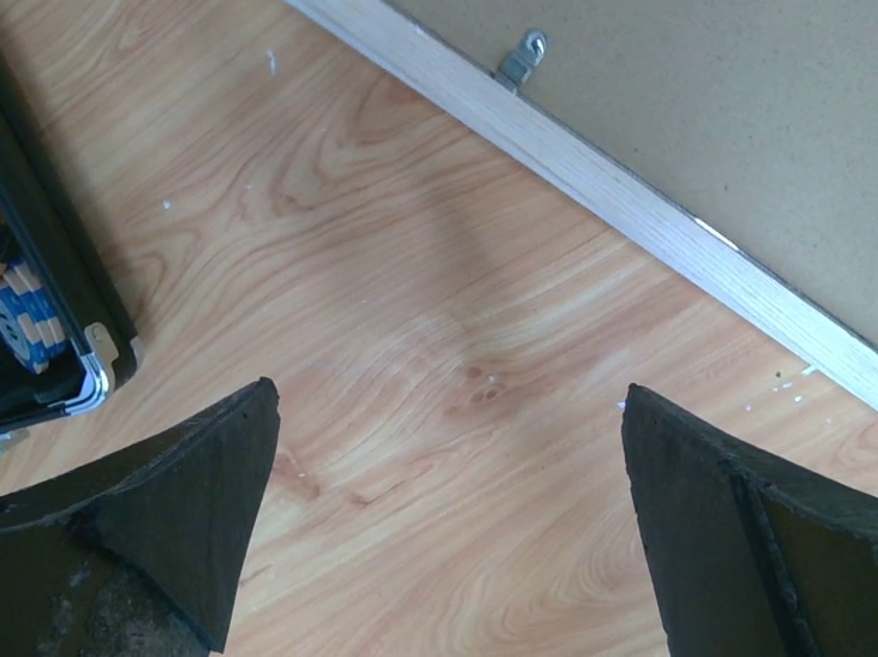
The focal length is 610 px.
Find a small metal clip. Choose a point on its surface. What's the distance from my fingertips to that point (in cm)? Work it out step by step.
Where the fingertips would meet: at (447, 395), depth ≈ 14.9 cm
Small metal clip: at (523, 60), depth ≈ 19.4 cm
Forward = object depth - fingertip depth = 19.4 - 14.9 = 4.5 cm
Right of the fingertips ≈ 2.4 cm
Down from the fingertips ≈ -10.2 cm
Straight-line distance = √(forward² + right² + down²) = √(4.5² + 2.4² + (-10.2)²) = 11.4 cm
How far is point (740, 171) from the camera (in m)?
0.202
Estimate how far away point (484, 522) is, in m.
0.261
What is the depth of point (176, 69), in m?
0.202
